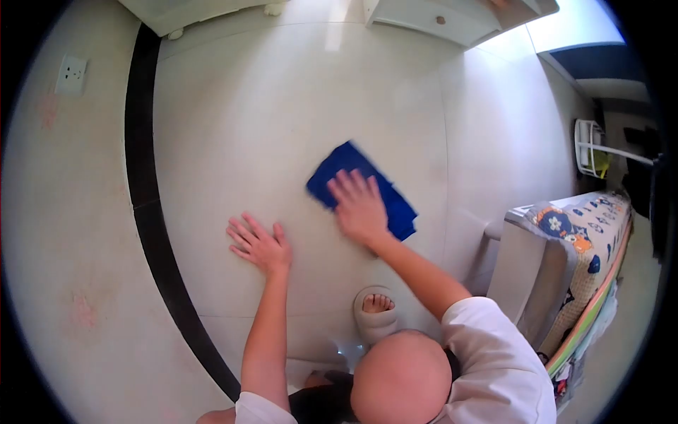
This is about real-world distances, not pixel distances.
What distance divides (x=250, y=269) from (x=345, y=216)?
28.6 cm

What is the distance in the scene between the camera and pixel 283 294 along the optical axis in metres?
0.458

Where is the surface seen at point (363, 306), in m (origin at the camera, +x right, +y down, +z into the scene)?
(0.086, 0.279, 0.565)

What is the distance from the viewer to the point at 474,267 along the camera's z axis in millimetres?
633

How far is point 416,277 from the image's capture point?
0.401m

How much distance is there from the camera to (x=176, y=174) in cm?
46.6

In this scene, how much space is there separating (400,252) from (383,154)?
0.767 feet

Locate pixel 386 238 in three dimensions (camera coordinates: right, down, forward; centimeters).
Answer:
(11.9, 6.9, 47.1)

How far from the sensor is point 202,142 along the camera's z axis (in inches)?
18.16

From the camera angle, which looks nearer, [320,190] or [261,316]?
[261,316]

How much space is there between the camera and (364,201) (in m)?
0.499

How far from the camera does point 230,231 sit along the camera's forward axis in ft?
1.660

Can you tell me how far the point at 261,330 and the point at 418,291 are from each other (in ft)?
1.062

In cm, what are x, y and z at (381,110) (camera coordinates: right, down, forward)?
(11.6, -23.5, 48.4)

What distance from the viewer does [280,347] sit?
0.352m

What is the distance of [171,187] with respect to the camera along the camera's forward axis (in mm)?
467

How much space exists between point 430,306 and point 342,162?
36.8 centimetres

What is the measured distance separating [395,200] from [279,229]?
11.34 inches

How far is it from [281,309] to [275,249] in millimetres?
139

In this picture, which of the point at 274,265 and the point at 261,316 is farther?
the point at 274,265
